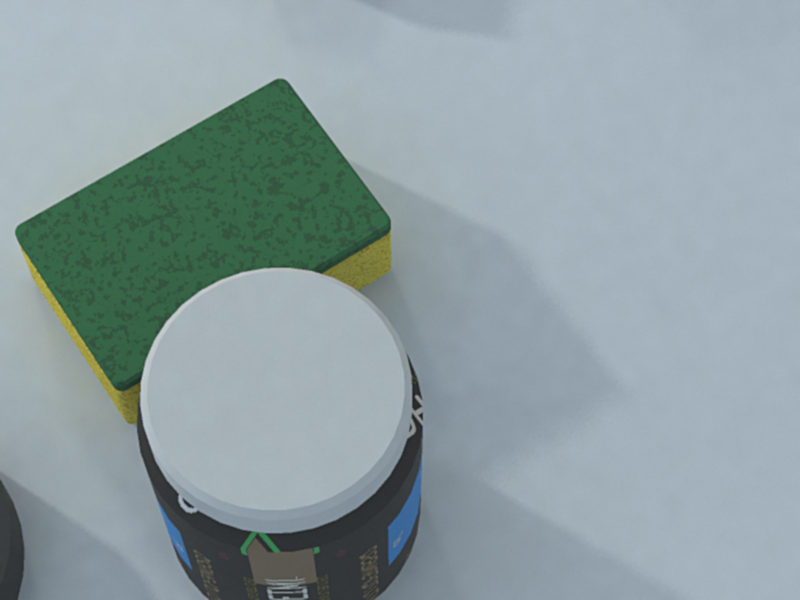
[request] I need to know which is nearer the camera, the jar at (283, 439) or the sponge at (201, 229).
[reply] Weighing the jar at (283, 439) against the sponge at (201, 229) for camera distance, the nearer is the jar.
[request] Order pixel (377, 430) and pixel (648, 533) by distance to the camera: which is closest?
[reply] Of pixel (377, 430) and pixel (648, 533), nearest the camera position is pixel (377, 430).
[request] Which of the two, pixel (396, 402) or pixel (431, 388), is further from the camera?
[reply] Comparing pixel (396, 402) with pixel (431, 388), the object at greater depth is pixel (431, 388).
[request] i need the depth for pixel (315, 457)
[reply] The estimated depth of pixel (315, 457) from the camera is 509 millimetres.
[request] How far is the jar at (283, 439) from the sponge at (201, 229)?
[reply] The jar at (283, 439) and the sponge at (201, 229) are 123 millimetres apart.
